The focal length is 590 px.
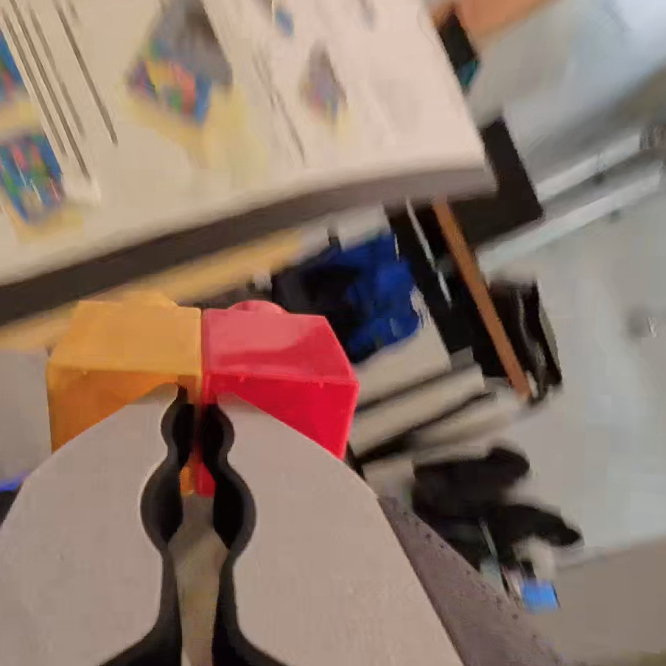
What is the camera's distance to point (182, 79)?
36.8 centimetres

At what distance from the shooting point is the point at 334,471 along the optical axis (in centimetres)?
10.1

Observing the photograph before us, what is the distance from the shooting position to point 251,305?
0.155 m

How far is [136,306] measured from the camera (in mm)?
143

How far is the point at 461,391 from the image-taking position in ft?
12.154
